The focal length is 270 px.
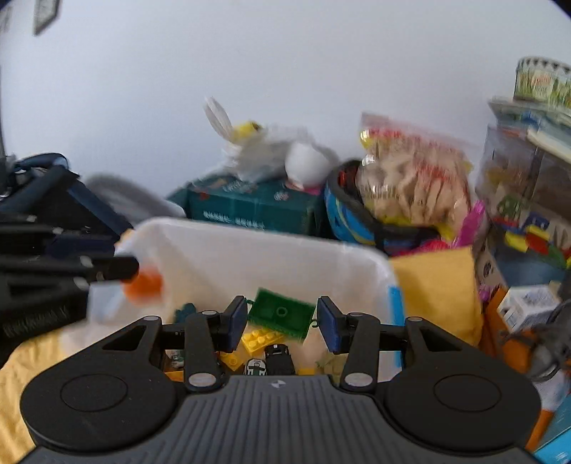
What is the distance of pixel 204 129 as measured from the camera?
2.096 ft

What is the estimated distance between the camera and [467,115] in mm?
421

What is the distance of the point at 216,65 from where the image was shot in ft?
1.749

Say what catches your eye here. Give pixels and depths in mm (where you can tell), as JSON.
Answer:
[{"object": "small black toy car", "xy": [280, 359], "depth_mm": 278}, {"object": "dark bag", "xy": [54, 200]}, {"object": "green plate", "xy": [280, 316]}]

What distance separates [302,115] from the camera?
55.1 cm

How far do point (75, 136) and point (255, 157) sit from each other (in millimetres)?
881

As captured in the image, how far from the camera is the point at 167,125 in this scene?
661 mm

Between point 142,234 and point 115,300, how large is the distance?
0.257ft

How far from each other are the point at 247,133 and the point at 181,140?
0.319 m

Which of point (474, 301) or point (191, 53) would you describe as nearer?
point (474, 301)

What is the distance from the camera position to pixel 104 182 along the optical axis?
0.866 meters

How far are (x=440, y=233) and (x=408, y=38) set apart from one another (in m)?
0.400

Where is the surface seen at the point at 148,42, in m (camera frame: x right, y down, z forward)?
(-0.375, -0.551, 0.519)

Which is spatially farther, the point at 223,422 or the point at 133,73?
the point at 133,73

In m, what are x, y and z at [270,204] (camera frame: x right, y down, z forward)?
(-0.023, -0.063, 0.475)

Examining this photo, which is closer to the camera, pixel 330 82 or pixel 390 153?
pixel 390 153

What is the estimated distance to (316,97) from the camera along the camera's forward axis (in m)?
0.519

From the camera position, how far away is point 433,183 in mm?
377
